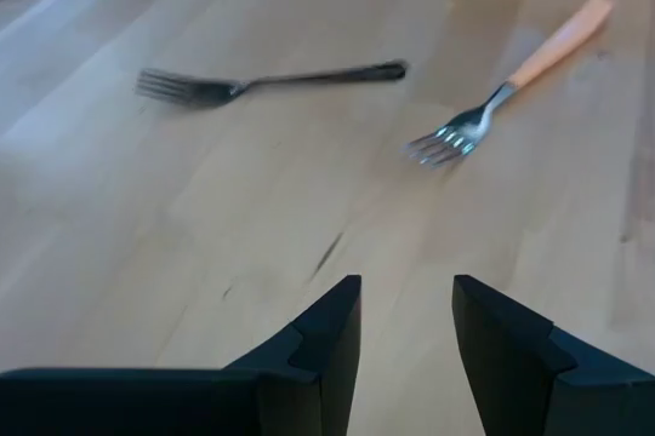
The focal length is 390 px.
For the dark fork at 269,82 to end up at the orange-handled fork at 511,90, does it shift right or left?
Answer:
right
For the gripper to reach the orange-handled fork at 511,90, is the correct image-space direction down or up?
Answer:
up
